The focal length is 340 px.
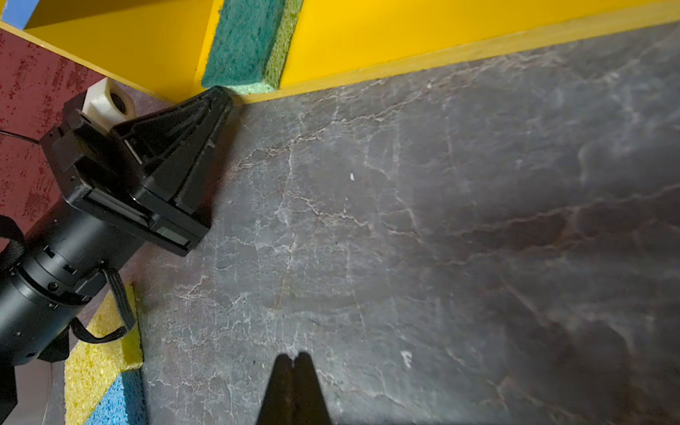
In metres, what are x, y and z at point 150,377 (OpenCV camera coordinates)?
(-0.146, 0.118, 0.252)

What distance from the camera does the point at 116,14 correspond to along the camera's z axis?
218mm

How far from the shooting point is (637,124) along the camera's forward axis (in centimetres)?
12.1

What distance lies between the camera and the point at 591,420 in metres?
0.117

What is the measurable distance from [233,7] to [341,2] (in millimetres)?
87

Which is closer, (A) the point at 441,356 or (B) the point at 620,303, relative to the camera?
(B) the point at 620,303

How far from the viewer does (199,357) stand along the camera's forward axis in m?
0.223

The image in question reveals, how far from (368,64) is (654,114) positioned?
0.104 metres

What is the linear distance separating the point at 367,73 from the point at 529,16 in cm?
7.1

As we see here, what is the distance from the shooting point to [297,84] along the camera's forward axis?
0.653 feet

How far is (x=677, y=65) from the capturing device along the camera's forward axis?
11.8cm

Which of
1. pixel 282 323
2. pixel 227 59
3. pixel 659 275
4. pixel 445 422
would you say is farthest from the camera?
pixel 227 59

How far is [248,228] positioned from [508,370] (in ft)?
0.492

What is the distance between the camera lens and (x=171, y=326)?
0.816 feet

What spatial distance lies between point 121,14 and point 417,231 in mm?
252

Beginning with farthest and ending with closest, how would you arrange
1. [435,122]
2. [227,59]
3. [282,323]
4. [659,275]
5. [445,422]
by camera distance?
1. [227,59]
2. [282,323]
3. [435,122]
4. [445,422]
5. [659,275]

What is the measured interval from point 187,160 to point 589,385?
201 mm

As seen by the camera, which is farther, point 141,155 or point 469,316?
point 141,155

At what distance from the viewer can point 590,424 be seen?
4.59 inches

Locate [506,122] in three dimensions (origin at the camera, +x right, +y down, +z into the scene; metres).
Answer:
(0.063, -0.033, 0.142)

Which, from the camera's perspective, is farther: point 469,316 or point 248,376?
point 248,376

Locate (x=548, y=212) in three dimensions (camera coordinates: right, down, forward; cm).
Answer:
(7.0, -0.1, 13.0)

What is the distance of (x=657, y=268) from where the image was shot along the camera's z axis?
11.4cm
